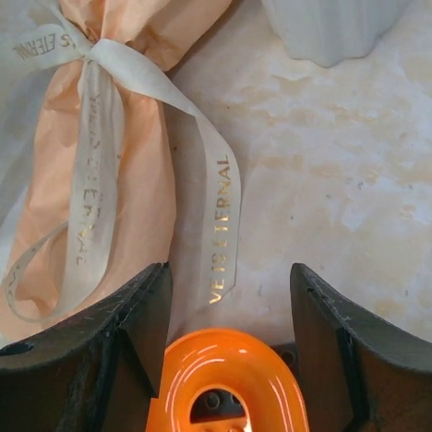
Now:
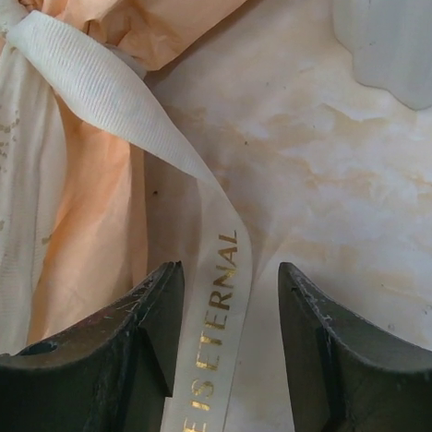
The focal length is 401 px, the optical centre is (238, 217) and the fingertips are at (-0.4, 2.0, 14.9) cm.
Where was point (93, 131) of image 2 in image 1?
[137, 101]
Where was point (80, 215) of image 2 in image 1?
[135, 147]
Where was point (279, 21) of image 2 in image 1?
[239, 32]
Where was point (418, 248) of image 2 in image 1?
[339, 147]
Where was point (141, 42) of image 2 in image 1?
[156, 54]
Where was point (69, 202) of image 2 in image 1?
[128, 141]
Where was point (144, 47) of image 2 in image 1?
[158, 57]
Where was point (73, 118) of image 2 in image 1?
[126, 92]
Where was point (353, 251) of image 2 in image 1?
[301, 156]
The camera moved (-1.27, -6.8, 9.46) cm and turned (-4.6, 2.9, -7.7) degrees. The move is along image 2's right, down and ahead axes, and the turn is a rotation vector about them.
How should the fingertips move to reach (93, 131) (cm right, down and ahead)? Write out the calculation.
Match in image 1: (137, 101)
Lens distortion: small
With the camera's turn undone = (137, 101) rotated by (4.6, -2.9, 7.7) degrees = (131, 49)
Disparity in y = 49 - 131 = -82 px
Pixels from centre = 49 - 217 = -168 px
Depth = (focal length · move down - pixels from centre · move ahead) / disparity = (401 · (-6.8) - (-168) · 9.46) / (-82) = (-2726.8 - (-1589.28)) / (-82) = -1137.52 / (-82) = 13.9 cm
Right of the camera = (x - centre x) · depth / focal length = (93 - 238) · 13.9 / 401 = -5.0 cm
Down from the camera = (y - centre y) · depth / focal length = (131 - 217) · 13.9 / 401 = -3.0 cm
Offset = (right, down, depth) - fingertips = (-5.0, -3.0, 13.9) - (-0.4, 2.0, 14.9) = (-4.6, -5.0, -1.0) cm
Between the fingers? no
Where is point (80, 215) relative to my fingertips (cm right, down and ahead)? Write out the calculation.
Match in image 1: (135, 147)
Lens distortion: small
With the camera's turn undone = (135, 147) rotated by (4.6, -2.9, 7.7) degrees = (124, 97)
Disparity in y = 97 - 215 = -118 px
Pixels from centre = 97 - 217 = -120 px
Depth = (focal length · move down - pixels from centre · move ahead) / disparity = (401 · (-6.8) - (-120) · 9.46) / (-118) = (-2726.8 - (-1135.2)) / (-118) = -1591.6 / (-118) = 13.5 cm
Right of the camera = (x - centre x) · depth / focal length = (80 - 238) · 13.5 / 401 = -5.3 cm
Down from the camera = (y - centre y) · depth / focal length = (215 - 217) · 13.5 / 401 = -0.1 cm
Offset = (right, down, depth) - fingertips = (-5.3, -0.1, 13.5) - (-0.4, 2.0, 14.9) = (-4.9, -2.1, -1.4) cm
Between the fingers? no
